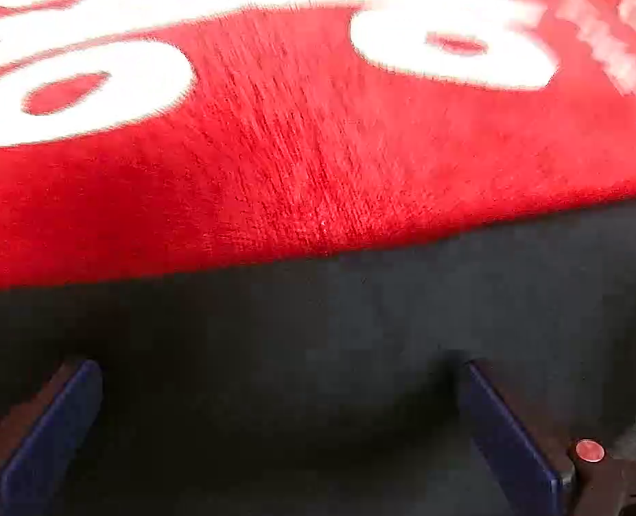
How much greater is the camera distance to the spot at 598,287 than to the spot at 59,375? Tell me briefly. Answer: Around 5.4 centimetres deeper.
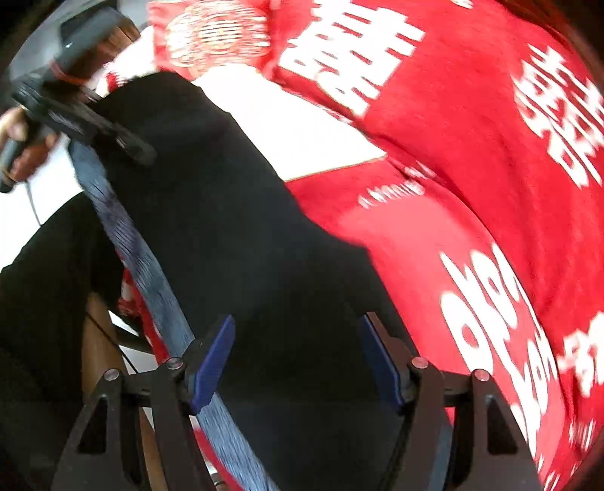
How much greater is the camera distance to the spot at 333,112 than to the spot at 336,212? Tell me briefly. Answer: Around 15.6 centimetres deeper.
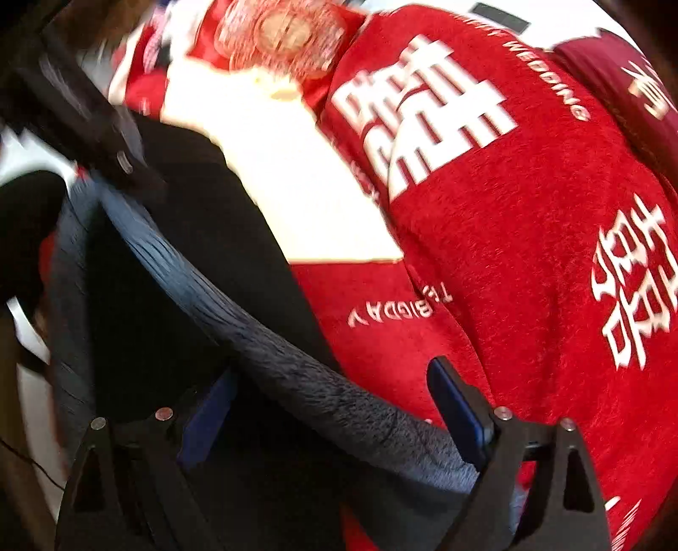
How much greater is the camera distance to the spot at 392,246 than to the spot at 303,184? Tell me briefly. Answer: Around 5.3 centimetres deeper.
